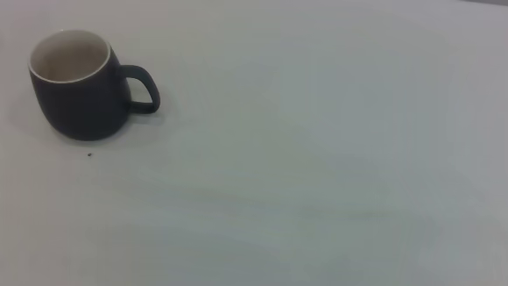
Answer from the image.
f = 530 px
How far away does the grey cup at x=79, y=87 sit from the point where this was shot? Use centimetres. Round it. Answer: 52 centimetres from the camera.
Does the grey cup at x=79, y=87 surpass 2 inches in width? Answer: Yes.
